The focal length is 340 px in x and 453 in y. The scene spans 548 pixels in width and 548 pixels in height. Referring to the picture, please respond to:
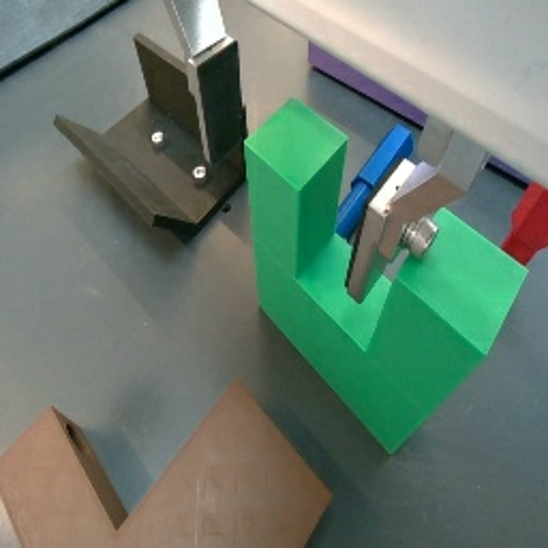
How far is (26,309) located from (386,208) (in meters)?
0.232

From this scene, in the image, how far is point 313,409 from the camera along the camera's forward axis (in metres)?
0.187

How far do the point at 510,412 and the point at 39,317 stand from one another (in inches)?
11.35

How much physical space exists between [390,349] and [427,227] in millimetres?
40

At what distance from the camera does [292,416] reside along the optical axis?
7.31 inches

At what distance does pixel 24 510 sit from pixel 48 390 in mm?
64

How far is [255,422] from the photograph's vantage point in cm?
15.5

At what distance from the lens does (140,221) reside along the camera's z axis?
25.0 cm

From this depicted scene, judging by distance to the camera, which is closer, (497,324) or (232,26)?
(497,324)

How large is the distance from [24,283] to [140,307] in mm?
87

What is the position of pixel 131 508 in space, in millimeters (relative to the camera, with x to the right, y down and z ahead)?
(-70, 90, 169)

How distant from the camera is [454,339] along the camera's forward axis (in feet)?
0.327

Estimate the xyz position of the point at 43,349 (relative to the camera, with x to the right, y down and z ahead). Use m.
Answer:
(-0.141, 0.036, 0.208)

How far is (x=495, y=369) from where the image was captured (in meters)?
0.193

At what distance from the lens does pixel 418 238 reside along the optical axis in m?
0.106

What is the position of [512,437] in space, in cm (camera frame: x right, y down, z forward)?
(13.1, 6.6, 17.7)

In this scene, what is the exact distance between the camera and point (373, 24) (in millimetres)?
69

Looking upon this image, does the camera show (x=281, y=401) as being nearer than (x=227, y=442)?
No

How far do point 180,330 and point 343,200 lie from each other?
0.127 metres

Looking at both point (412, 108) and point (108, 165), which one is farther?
point (412, 108)

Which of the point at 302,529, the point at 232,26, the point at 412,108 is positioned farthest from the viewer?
the point at 232,26

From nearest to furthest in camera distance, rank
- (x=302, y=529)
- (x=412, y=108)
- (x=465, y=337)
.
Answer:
1. (x=465, y=337)
2. (x=302, y=529)
3. (x=412, y=108)

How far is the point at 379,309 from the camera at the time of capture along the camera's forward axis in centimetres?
15.1
